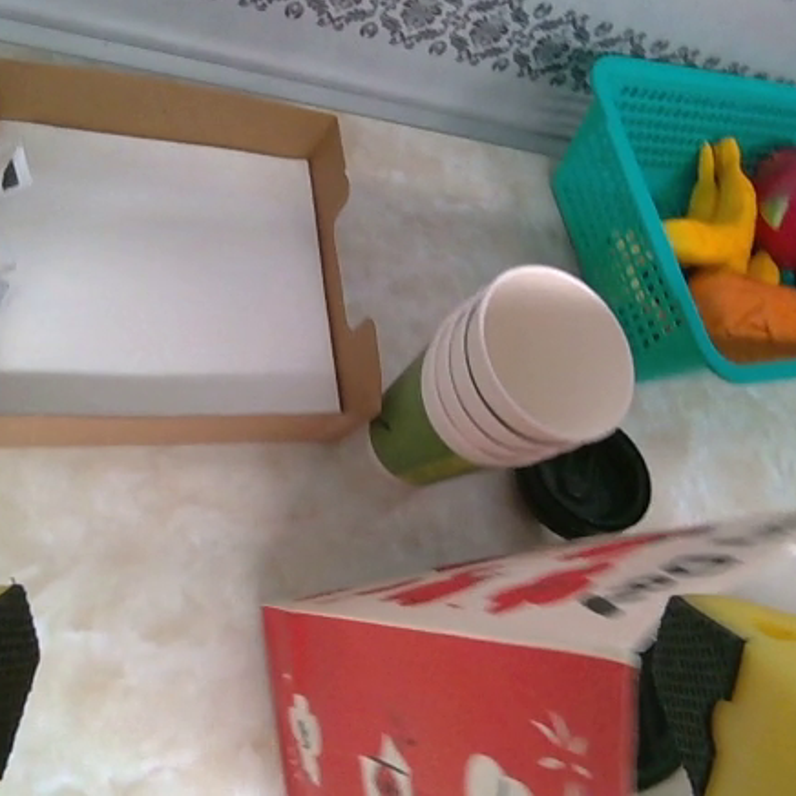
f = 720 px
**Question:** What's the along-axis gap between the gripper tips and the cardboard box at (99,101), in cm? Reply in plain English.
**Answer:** The approach depth from the fingertips to the cardboard box at (99,101) is about 38.6 cm.

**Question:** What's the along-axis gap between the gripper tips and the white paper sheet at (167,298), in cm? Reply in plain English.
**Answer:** The approach depth from the fingertips to the white paper sheet at (167,298) is about 33.2 cm.

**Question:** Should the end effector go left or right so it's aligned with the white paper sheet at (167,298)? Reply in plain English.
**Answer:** Relative to the end effector, the white paper sheet at (167,298) falls on the left.

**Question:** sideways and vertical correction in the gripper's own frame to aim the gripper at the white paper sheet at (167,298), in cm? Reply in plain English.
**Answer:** The in-plane displacement from the gripper axis to the white paper sheet at (167,298) amounts to 10.7 cm left and 8.1 cm down.

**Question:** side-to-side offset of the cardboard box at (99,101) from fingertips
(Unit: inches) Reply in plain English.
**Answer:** I need to move sideways to line up with the cardboard box at (99,101), and the move is 5.9 in left.

